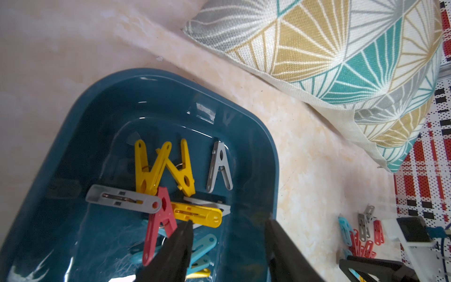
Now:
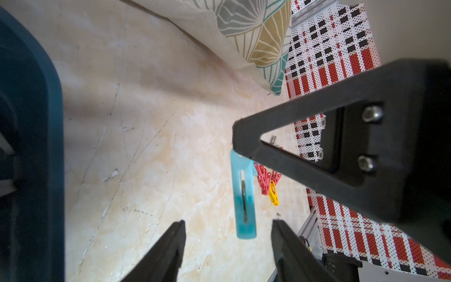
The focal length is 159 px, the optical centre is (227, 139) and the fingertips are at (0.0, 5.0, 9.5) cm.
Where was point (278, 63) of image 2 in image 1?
[403, 146]
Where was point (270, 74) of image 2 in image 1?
[390, 154]
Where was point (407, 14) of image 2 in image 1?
out of view
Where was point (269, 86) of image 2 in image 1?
[384, 162]
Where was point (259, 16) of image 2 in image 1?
[397, 114]
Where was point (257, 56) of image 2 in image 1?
[381, 139]
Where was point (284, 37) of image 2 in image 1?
[417, 126]
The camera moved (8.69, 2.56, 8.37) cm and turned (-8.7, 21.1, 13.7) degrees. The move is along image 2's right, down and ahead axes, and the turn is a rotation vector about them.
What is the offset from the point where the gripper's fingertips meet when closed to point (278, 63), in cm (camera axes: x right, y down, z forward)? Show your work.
Match in image 1: (403, 146)
Lens distortion: small, but non-square pixels can throw off triangulation
Estimated depth ≈ 26.4 cm
Right of the camera ≈ 8.5 cm
Down from the camera ≈ -11.9 cm
From the fingertips = (right, down, depth) - fingertips = (8.5, -11.9, 26.4) - (0.0, 5.0, 9.5) = (8.5, -16.9, 16.9) cm
Between the fingers? no
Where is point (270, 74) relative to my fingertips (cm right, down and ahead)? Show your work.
Match in image 1: (390, 154)
Lens distortion: small, but non-square pixels can throw off triangulation
Estimated depth ≈ 27.2 cm
Right of the camera ≈ 7.2 cm
Down from the camera ≈ -10.4 cm
From the fingertips = (right, down, depth) - fingertips = (7.2, -10.4, 27.2) - (0.0, 5.0, 9.5) = (7.2, -15.4, 17.7) cm
Between the fingers? no
